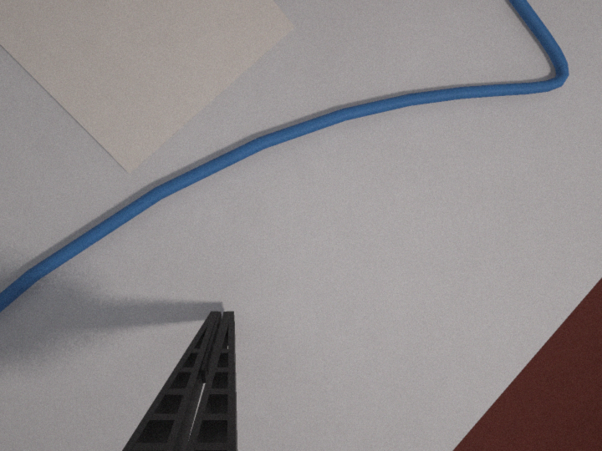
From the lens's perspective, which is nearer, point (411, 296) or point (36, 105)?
point (36, 105)

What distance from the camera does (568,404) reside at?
3.944 feet

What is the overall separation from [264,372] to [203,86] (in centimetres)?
12.4

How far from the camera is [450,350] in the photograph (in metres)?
0.198

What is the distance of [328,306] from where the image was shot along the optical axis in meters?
0.183

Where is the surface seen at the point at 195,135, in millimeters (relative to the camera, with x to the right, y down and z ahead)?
(-43, -36, 166)

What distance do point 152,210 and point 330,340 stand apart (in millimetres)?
96

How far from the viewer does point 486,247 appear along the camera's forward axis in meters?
0.198

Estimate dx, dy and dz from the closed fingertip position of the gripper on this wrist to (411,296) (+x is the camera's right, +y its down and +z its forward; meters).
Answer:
(0.084, -0.005, 0.022)

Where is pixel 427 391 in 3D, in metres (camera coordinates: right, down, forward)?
(0.061, 0.080, 0.197)

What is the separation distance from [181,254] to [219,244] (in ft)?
0.052

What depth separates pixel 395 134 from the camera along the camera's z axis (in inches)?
7.22

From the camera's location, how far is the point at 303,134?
170 mm

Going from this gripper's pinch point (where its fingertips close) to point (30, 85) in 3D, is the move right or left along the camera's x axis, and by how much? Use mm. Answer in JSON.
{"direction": "left", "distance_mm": 68}

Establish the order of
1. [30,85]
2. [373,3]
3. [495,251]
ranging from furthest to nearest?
1. [495,251]
2. [373,3]
3. [30,85]

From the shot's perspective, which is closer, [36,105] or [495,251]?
[36,105]

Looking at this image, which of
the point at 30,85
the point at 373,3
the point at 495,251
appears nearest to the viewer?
the point at 30,85

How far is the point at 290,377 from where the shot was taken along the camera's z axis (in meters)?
0.182

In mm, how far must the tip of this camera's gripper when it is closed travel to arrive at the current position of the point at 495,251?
132

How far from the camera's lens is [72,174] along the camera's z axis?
0.158 meters

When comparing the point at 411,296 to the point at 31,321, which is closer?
the point at 31,321

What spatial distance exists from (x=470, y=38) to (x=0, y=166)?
203mm

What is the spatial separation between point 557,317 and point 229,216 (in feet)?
0.568

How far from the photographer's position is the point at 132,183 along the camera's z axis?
0.162 meters

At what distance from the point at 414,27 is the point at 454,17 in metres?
0.020

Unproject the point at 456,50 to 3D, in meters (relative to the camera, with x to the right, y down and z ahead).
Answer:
(0.071, -0.080, 0.186)
